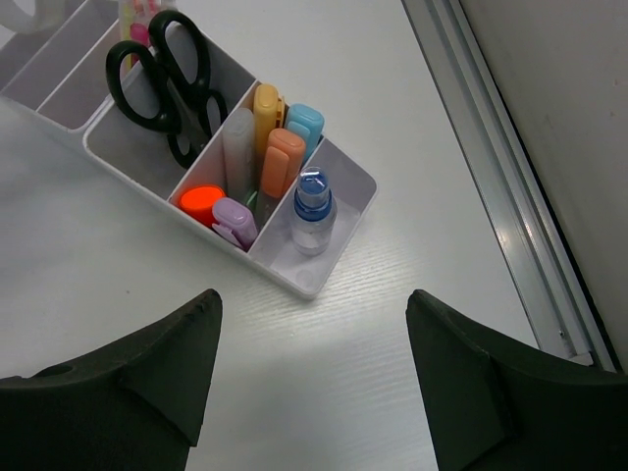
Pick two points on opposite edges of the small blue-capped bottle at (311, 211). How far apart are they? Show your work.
Actual size ≈ 2.7 cm
Edge pixels: (293, 209), (335, 214)
Apparent size = √((335 - 293)² + (214 - 209)²) = 42 px
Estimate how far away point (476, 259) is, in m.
0.326
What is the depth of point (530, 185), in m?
0.370
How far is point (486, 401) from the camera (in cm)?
8.0
